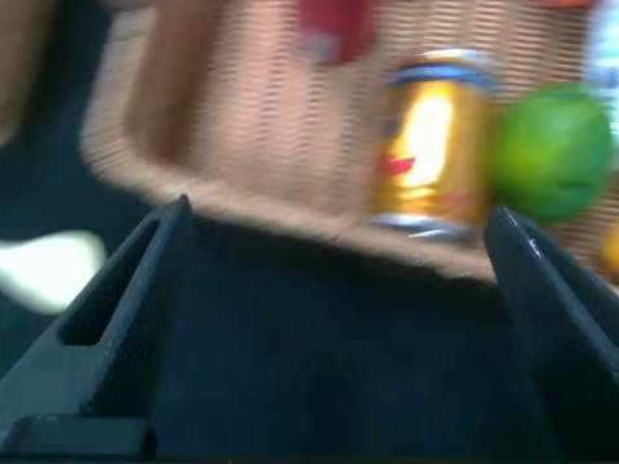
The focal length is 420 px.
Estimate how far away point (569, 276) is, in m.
0.099
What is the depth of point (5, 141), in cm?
27.4
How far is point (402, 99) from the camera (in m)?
0.224
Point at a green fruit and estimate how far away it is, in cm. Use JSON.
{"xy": [552, 148], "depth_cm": 20.6}
